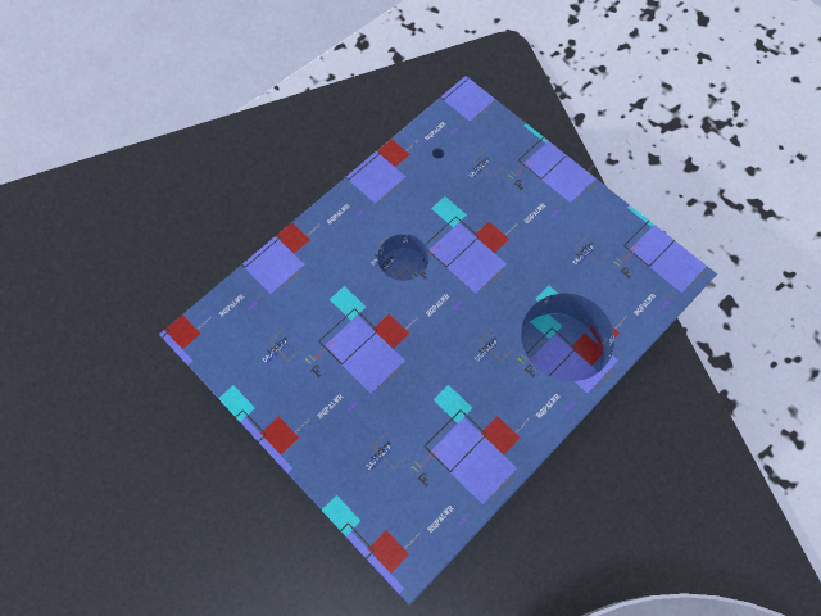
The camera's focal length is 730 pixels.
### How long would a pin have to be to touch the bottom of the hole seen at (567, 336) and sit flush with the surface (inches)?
0.9

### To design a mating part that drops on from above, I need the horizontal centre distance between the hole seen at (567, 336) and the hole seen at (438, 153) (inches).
3.7

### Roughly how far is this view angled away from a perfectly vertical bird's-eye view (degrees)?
21

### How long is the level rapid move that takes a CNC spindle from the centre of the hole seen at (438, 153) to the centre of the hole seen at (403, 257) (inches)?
2.0

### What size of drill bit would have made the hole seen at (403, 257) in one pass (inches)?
0.8

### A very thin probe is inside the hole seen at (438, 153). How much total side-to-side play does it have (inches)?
0.2

